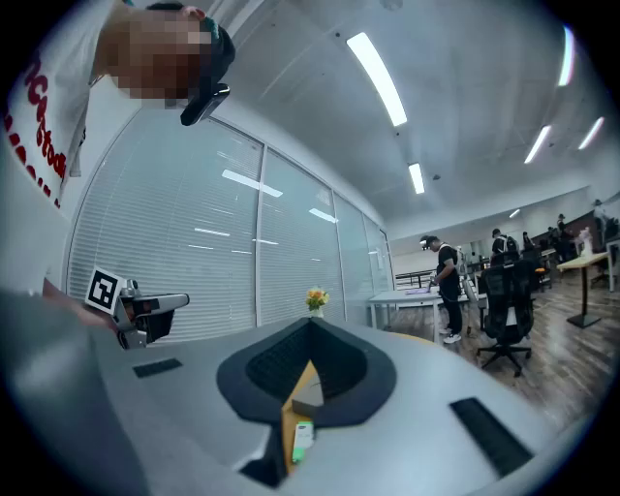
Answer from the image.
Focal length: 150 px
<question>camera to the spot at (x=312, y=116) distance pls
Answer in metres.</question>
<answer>1.955m</answer>
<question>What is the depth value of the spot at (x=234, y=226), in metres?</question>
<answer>0.894m</answer>
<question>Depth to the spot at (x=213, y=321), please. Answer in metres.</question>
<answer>0.667m</answer>
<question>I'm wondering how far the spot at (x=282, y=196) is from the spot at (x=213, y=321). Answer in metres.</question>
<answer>1.092m</answer>
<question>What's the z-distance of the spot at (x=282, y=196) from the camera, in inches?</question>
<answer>49.9in</answer>
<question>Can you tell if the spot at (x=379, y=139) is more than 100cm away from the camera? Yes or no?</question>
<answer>yes</answer>
